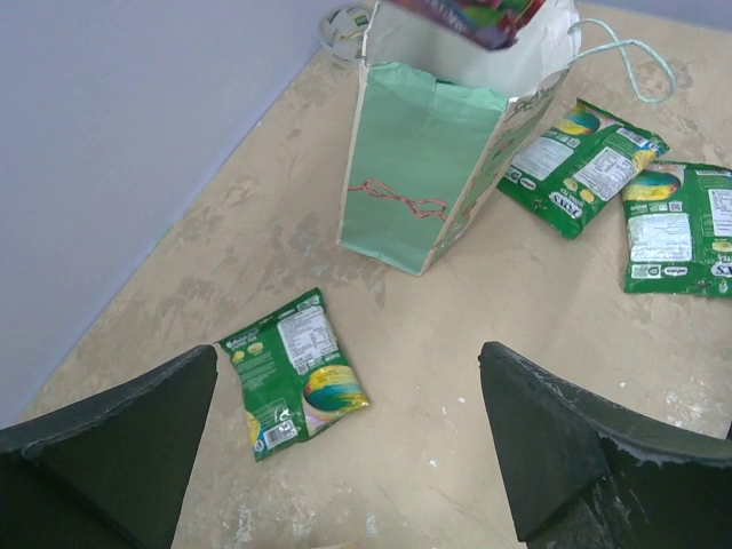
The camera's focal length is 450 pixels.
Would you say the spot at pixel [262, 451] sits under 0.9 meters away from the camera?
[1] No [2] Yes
2

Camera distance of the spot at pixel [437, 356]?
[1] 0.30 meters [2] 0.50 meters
2

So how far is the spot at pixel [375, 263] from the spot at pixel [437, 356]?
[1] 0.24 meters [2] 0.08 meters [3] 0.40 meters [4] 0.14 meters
4

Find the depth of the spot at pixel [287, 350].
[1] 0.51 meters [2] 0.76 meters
1

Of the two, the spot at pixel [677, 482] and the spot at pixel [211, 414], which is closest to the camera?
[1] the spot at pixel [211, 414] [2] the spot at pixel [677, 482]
2

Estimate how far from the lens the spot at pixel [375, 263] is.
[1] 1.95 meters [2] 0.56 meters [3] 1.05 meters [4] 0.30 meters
2

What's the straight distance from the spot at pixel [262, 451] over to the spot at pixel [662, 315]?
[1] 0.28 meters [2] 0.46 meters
2

